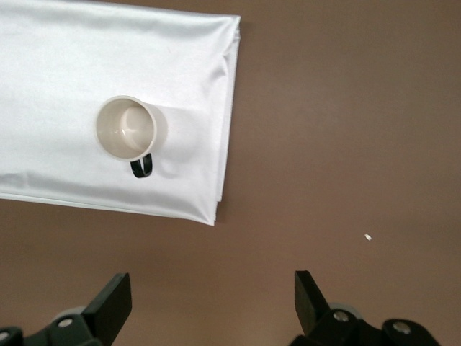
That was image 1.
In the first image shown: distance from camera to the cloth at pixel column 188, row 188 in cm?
Roughly 49.4 cm.

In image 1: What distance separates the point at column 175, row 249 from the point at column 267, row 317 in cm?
My estimate is 22.4 cm.

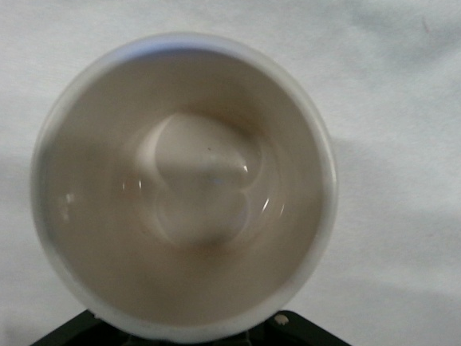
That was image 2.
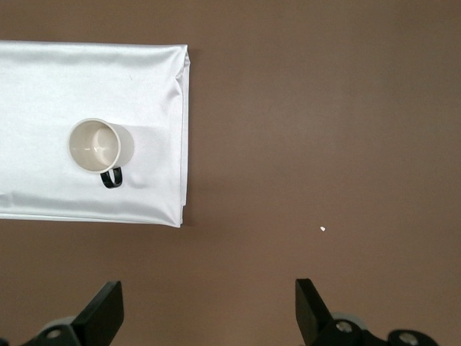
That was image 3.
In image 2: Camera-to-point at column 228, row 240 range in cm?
Depth: 17.1 cm.

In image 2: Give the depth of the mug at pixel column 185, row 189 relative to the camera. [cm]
About 17.1 cm from the camera.

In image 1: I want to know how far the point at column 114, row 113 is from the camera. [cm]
It's 44.9 cm away.

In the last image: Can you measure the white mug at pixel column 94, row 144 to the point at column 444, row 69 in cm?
That's roughly 69.3 cm.

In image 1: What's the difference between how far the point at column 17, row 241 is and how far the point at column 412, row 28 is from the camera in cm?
8.0 cm, approximately.

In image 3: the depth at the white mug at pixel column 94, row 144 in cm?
It's roughly 57.9 cm from the lens.

